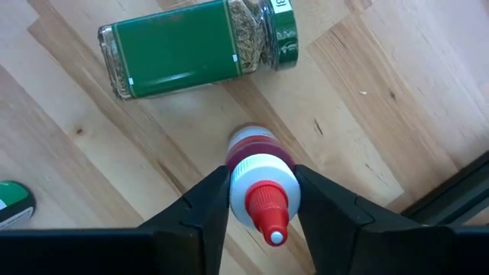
**How much left-right adjustment before the fingers are lined up with the small upright red-capped white bottle at (260,183) (metres)? Answer in JSON. Use signs: + is right.**
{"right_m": -0.004}

**Range to the small upright red-capped white bottle at (260,183) (metres)? Answer in JSON.**
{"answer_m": 0.090}

